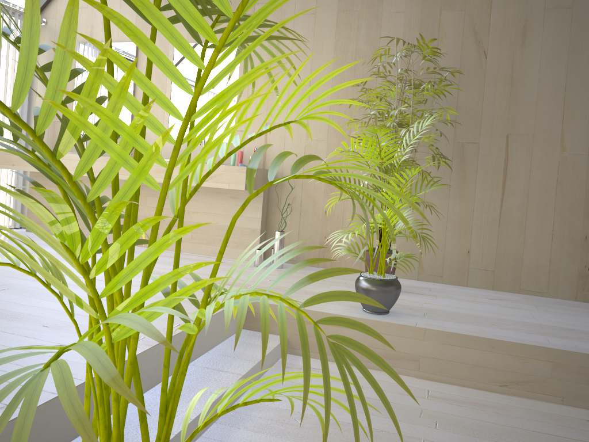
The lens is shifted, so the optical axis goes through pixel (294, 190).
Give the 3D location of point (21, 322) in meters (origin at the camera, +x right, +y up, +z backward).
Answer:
(-1.18, -0.57, -2.21)

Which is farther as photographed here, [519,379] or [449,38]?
[449,38]

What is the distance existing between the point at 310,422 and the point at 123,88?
1867mm

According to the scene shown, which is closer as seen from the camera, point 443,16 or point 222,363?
point 222,363

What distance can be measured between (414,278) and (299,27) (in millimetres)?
2243

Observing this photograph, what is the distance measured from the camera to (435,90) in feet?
10.9

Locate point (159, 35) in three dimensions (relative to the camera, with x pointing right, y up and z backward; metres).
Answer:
(-1.23, 1.41, -4.64)

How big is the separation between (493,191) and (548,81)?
88 cm

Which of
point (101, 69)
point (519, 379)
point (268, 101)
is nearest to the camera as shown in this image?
point (101, 69)

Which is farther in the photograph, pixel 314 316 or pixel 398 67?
pixel 398 67

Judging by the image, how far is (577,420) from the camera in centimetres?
228

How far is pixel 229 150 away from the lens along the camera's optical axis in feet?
14.5

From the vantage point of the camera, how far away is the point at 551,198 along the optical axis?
3677 mm

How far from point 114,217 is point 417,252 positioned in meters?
3.69

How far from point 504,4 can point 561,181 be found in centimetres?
137

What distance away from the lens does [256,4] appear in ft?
14.3

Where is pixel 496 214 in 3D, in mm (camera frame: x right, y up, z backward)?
(1503, -182, -3786)

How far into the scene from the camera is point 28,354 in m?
0.53

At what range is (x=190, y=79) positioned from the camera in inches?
179

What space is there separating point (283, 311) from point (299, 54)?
3861mm

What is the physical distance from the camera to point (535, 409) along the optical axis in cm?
236

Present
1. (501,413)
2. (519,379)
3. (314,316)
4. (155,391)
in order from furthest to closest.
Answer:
(314,316), (519,379), (501,413), (155,391)

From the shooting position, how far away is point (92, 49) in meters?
4.82
